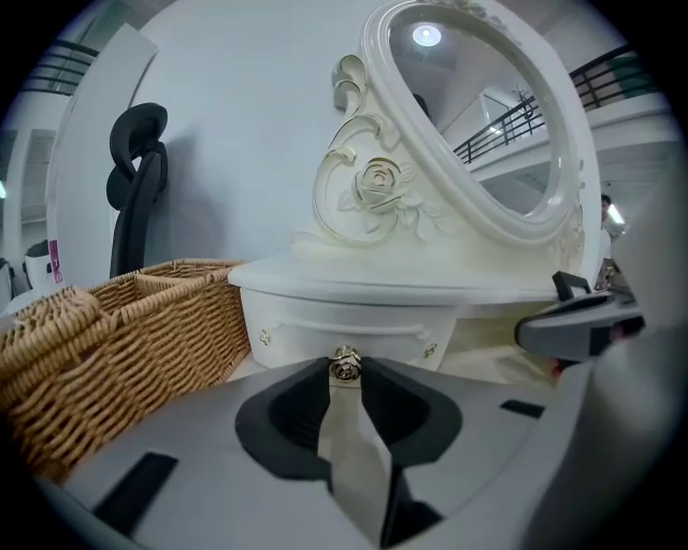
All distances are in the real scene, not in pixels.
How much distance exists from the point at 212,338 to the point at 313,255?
0.161 metres

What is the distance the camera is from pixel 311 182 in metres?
0.237

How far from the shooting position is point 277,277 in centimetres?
11.1

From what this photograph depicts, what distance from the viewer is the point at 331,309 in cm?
10.8

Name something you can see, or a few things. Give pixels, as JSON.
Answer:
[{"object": "single knob", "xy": [344, 366]}]

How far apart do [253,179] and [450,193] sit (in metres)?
0.319

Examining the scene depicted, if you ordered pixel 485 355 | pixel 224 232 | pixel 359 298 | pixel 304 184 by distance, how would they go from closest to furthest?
pixel 359 298 → pixel 485 355 → pixel 304 184 → pixel 224 232

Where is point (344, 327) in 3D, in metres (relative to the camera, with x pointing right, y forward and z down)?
(0.001, 0.119, 0.038)

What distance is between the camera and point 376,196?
0.630 feet

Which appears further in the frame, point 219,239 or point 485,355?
point 219,239

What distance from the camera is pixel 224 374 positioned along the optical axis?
0.115 meters

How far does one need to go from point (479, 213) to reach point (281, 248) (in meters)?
0.325

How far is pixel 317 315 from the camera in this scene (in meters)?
0.111

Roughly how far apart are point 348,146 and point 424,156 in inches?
4.05

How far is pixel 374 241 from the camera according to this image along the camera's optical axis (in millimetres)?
221

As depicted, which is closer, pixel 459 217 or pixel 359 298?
pixel 359 298

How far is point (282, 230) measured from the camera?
10.41 inches

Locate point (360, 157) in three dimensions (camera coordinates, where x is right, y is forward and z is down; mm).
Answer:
(24, 189, -161)
